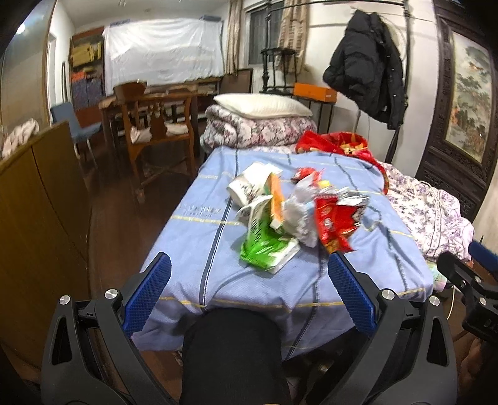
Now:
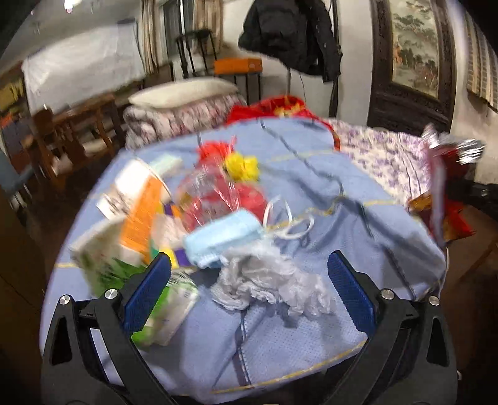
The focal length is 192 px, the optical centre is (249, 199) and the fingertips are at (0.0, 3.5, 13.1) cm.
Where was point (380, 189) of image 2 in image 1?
[404, 226]
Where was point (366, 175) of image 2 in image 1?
[397, 215]
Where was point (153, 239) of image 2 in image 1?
[283, 218]
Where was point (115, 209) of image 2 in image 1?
[245, 191]
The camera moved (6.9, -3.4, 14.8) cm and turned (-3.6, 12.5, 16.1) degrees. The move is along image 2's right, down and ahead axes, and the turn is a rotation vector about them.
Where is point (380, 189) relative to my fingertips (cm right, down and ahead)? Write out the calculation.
Same point in image 1: (404, 226)
Lens distortion: too large to triangulate
Depth ≈ 23.7 cm
Right of the camera ≈ 19.5 cm
Down from the camera ≈ -1.5 cm
From the fingertips = (right, down, depth) - fingertips = (19.5, -1.5, 23.7) - (0.0, 3.5, 13.1) = (19.5, -5.0, 10.6) cm
Would closing now pinch that exact spot? no
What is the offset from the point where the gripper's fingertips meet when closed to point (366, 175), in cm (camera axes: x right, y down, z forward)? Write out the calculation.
Same point in image 1: (397, 215)
Lens distortion: too large to triangulate
Depth ≈ 27.0 cm
Right of the camera ≈ 19.1 cm
Down from the camera ≈ -3.9 cm
From the fingertips = (right, down, depth) - fingertips = (19.1, -3.9, 27.0) - (0.0, 3.5, 13.1) = (19.1, -7.4, 13.9) cm
Would closing now pinch that exact spot? no
